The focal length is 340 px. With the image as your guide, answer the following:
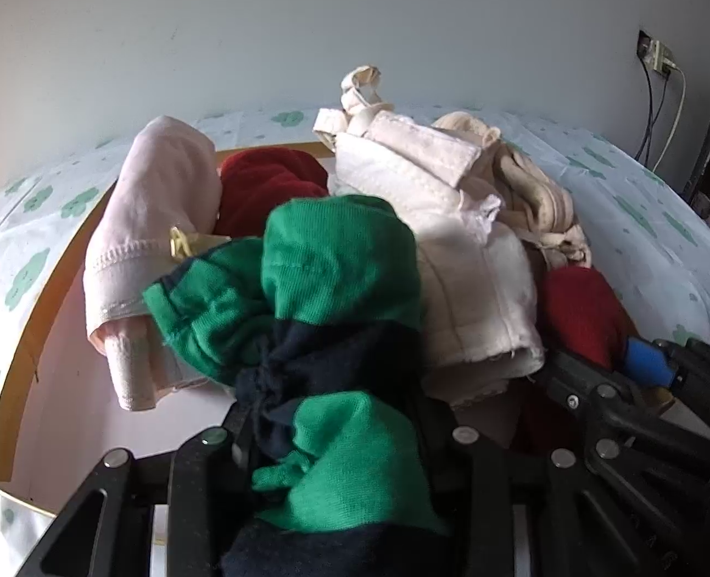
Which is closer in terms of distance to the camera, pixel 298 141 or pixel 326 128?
pixel 326 128

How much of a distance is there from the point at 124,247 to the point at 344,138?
0.111 meters

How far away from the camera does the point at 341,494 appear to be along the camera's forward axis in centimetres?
5.7

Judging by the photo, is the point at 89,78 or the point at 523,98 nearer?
the point at 89,78

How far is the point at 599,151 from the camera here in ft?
1.408

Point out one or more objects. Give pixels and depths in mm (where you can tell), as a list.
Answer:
- pink roll (151, 231): 100 mm
- red garment (266, 182): 151 mm
- drawer (14, 379)

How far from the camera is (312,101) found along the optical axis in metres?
0.439

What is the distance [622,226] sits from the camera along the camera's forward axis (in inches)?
9.91

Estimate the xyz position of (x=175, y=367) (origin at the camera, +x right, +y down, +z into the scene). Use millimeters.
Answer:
(-58, 26, 96)

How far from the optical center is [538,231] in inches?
5.54

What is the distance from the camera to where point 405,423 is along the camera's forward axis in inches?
3.01

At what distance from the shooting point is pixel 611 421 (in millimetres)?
71

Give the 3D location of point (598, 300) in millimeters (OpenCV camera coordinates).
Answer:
(95, 5, 106)

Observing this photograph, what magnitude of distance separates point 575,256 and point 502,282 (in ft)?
0.194

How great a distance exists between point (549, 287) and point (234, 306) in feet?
0.374

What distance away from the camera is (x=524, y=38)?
0.399m

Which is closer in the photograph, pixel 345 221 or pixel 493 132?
pixel 345 221

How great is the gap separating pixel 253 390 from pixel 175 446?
6.4 centimetres
